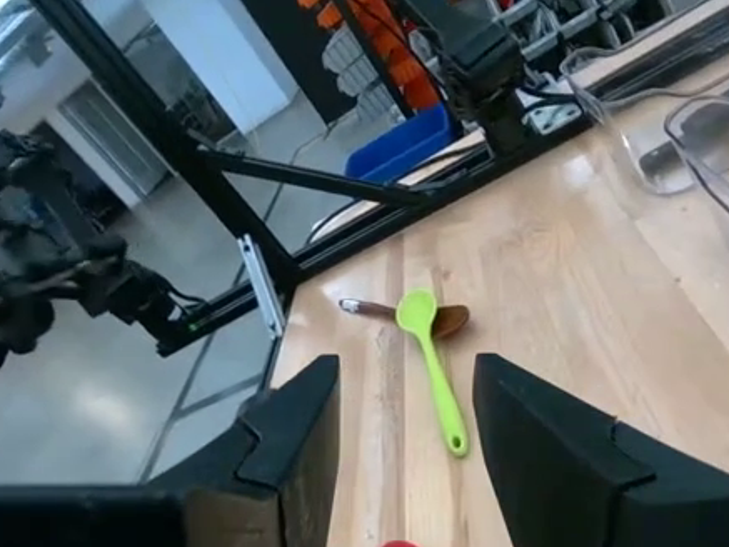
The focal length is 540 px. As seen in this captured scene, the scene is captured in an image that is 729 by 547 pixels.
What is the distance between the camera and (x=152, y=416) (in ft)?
9.09

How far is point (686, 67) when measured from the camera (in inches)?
23.68

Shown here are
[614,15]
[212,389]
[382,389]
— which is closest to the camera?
[382,389]

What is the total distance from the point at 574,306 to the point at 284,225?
3.35 m

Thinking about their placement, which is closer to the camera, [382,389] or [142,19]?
[382,389]

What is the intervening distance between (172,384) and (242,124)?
3.28 meters

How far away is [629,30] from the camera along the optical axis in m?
2.04

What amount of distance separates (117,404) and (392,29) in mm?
2572

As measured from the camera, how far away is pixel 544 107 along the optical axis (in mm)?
687

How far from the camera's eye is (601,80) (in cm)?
67.2

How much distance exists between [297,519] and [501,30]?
2.094ft

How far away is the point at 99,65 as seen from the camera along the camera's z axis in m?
0.63

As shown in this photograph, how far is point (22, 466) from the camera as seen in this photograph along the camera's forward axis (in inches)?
127.72

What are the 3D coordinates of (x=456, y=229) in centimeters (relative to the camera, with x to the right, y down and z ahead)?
(10.9, -5.3, 64.8)

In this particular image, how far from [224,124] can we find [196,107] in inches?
12.56

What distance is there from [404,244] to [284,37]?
13.085 ft

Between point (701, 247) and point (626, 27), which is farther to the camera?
point (626, 27)

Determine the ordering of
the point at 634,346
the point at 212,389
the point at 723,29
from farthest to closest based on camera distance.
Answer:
the point at 212,389 > the point at 723,29 > the point at 634,346

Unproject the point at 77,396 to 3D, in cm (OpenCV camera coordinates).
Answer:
(-197.8, 84.5, 362.2)

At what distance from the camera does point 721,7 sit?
635 mm

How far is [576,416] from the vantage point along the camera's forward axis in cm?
7.6

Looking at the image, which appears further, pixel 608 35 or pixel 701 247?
pixel 608 35

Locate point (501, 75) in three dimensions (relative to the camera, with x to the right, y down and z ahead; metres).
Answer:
(0.154, -0.223, 0.611)
